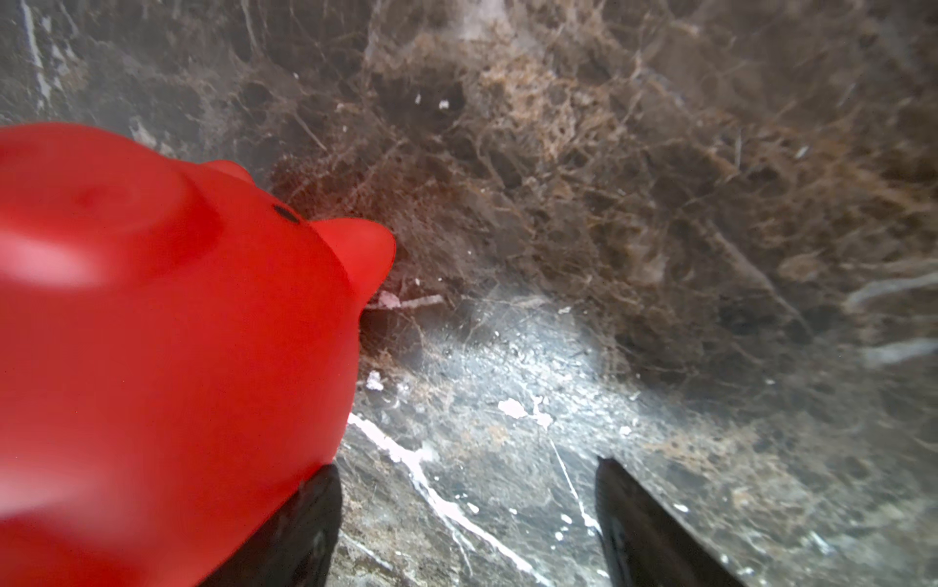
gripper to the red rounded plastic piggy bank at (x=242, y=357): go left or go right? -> The red rounded plastic piggy bank at (x=242, y=357)? left.
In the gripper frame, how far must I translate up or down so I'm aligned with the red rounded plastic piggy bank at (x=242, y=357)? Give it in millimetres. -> Should be 45 millimeters up.
